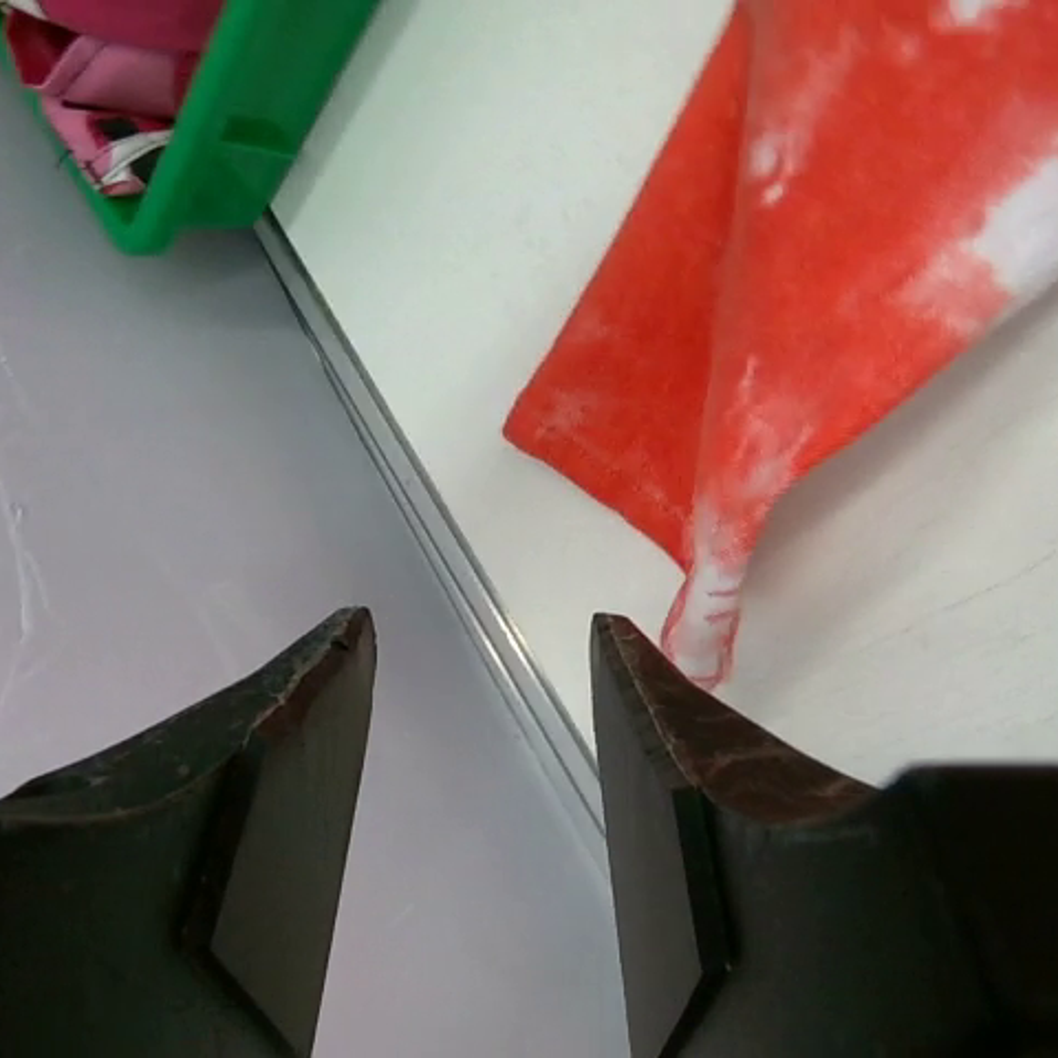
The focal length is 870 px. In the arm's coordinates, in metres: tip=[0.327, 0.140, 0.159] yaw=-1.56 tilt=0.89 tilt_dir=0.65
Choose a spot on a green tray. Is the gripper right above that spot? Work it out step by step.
Green tray: pixel (274, 60)
Spot straight below the gripper: (693, 547)
Gap right in the picture ≈ -0.171 m
Gap up in the picture ≈ 0.147 m
Picture right, in the arm's axes = (cos(yaw), sin(yaw)) = (cos(-1.56), sin(-1.56)) = (0.011, -1.000)
Picture up, in the arm's axes = (-sin(yaw), cos(yaw)) = (1.000, 0.011)
Move = gap right × picture right + gap up × picture up = -0.171 × (0.011, -1.000) + 0.147 × (1.000, 0.011) = (0.145, 0.173) m
Goal = tip + move = (0.327, 0.140) + (0.145, 0.173) = (0.472, 0.313) m
Length of the move = √(0.145² + 0.173²) = 0.226 m
Lined up (within 0.02 m)? 0.226 ≥ 0.02, so no
